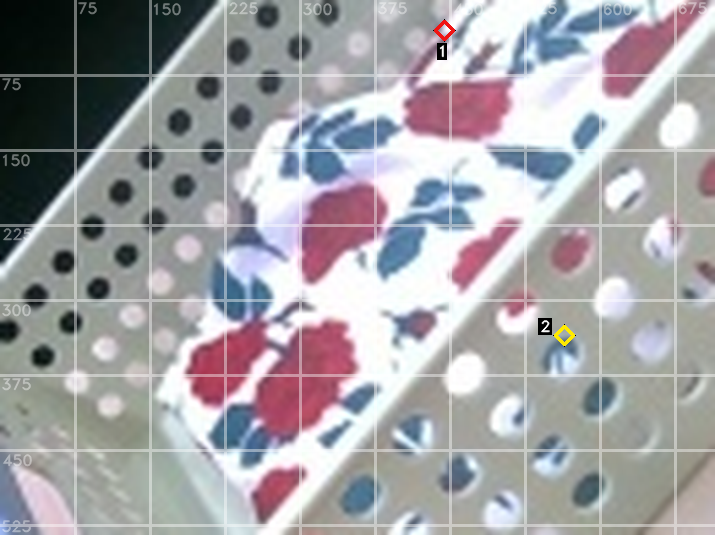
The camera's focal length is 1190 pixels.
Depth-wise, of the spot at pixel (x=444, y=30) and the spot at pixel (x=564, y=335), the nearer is the spot at pixel (x=564, y=335).
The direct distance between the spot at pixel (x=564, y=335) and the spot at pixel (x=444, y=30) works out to 19.5 cm.
